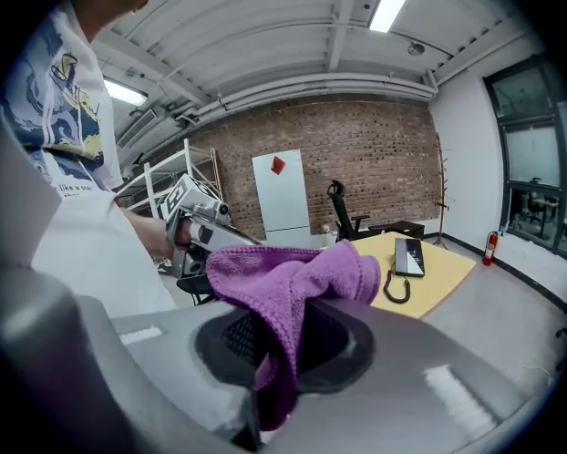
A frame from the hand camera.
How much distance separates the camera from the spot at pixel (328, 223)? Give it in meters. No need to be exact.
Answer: about 2.0 m
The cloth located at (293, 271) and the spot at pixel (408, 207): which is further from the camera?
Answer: the spot at pixel (408, 207)
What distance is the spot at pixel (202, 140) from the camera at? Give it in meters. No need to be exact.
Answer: about 1.9 m
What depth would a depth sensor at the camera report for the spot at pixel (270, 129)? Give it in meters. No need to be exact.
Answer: about 1.8 m
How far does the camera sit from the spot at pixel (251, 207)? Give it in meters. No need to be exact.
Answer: about 2.1 m
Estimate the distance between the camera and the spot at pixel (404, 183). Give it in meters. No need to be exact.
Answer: about 1.7 m
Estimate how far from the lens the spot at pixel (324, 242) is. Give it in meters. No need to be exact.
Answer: about 2.1 m
